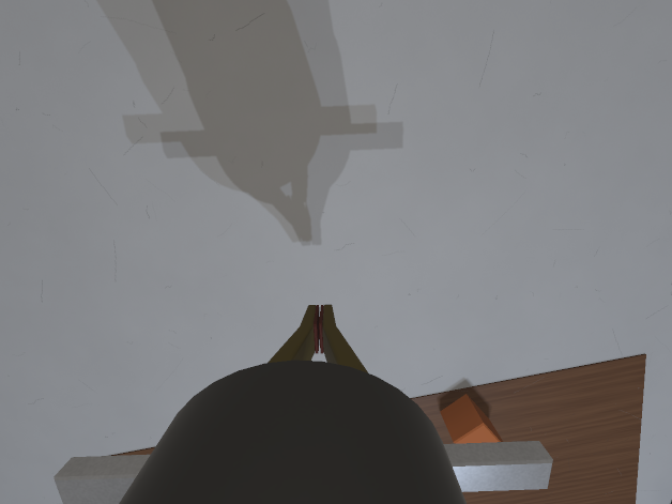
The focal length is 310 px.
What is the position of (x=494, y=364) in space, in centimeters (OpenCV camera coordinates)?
(11.6, 8.2, 22.2)

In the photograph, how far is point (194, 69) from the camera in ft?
0.555

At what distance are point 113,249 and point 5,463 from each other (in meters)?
0.209

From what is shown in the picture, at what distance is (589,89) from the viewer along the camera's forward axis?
17.4cm

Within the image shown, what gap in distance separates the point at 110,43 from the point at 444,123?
7.39 inches

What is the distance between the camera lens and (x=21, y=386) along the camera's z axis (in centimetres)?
22.2

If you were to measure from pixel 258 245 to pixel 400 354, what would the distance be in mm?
126

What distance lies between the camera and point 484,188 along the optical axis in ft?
0.618

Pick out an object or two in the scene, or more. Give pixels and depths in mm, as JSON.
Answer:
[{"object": "block", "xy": [469, 423], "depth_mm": 208}]

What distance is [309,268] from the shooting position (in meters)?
0.201

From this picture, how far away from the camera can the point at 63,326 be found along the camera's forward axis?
0.210 meters

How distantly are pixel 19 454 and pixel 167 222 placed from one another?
22.9 centimetres

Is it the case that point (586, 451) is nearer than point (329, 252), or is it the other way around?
point (329, 252)

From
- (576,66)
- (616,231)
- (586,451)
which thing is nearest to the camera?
(576,66)

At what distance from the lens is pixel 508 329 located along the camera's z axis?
0.215m

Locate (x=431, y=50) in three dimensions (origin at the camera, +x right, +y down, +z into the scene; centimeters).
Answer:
(5.2, -11.0, 16.8)

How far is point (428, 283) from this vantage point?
20.5 centimetres

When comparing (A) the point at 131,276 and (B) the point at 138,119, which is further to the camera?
(A) the point at 131,276
